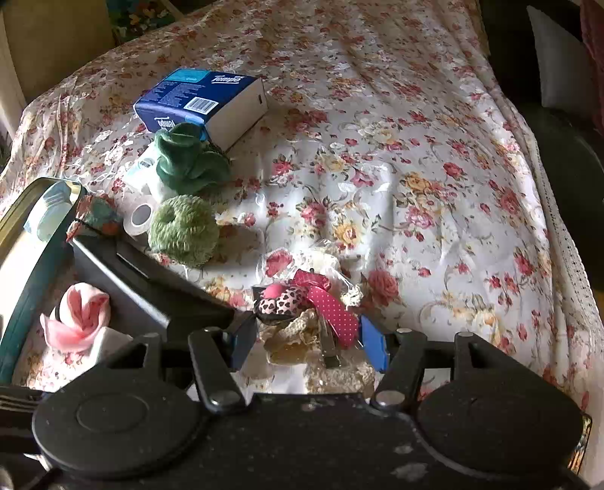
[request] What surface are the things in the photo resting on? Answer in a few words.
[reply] A floral-patterned cloth
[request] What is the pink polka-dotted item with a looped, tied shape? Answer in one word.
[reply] Bow
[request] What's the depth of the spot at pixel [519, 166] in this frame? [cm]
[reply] 29.5 cm
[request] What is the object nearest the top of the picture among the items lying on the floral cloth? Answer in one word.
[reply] Box
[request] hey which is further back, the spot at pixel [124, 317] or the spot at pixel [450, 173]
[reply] The spot at pixel [450, 173]
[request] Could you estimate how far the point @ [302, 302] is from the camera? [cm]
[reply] 13.7 cm
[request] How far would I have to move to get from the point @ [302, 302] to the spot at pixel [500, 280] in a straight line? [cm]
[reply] 16.8 cm
